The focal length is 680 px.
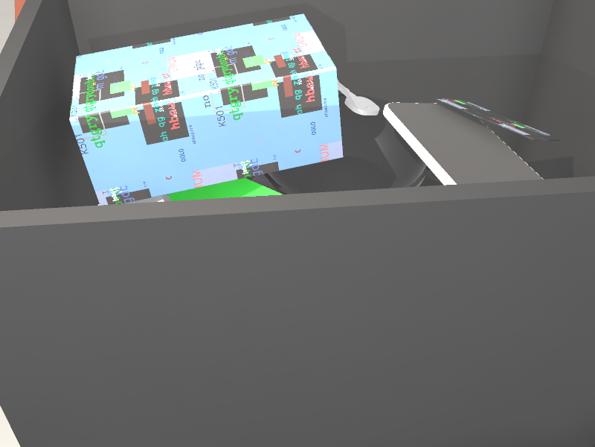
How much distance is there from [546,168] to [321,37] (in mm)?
220

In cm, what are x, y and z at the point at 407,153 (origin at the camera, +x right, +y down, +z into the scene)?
(8.4, -5.3, 52.3)

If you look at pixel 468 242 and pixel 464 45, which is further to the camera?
pixel 464 45

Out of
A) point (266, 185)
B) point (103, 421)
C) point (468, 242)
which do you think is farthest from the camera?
point (266, 185)

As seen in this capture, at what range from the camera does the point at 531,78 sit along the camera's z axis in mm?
595

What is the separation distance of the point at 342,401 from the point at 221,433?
72 mm

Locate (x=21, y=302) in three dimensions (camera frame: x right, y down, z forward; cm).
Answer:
(-12.4, 3.5, 30.6)

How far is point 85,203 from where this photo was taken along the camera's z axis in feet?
1.726

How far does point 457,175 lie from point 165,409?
0.228 meters

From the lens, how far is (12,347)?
0.325m

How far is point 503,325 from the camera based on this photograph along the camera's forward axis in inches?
13.84

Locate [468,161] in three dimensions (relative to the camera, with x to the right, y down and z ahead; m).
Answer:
(0.115, -0.041, 0.457)

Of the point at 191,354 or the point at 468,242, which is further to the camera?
the point at 191,354

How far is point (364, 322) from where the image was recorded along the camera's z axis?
339 mm

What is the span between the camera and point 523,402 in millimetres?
401

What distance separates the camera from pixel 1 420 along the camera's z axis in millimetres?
1357

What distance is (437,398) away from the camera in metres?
0.390

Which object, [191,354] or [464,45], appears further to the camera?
[464,45]

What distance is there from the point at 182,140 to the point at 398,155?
18.2 centimetres

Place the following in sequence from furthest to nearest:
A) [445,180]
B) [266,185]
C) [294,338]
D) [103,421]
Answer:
[266,185] > [445,180] > [103,421] > [294,338]

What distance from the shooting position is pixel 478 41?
566 mm

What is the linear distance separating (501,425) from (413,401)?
0.067m

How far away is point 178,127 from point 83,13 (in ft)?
0.540
